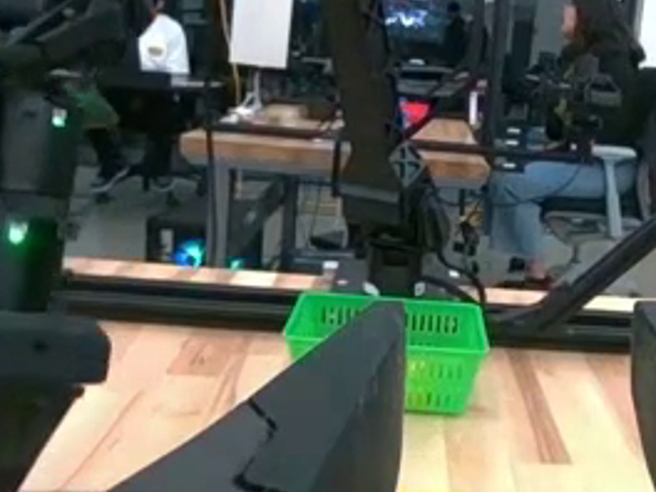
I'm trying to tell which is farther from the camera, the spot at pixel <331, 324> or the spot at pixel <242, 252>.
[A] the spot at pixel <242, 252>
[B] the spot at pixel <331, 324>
[A] the spot at pixel <242, 252>
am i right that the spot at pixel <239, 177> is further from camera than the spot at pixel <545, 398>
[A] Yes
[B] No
[A] Yes
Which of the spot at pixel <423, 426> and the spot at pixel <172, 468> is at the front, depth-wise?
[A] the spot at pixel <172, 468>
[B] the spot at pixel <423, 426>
[A] the spot at pixel <172, 468>
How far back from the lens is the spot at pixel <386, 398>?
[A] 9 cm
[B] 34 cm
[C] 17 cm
[A] 9 cm
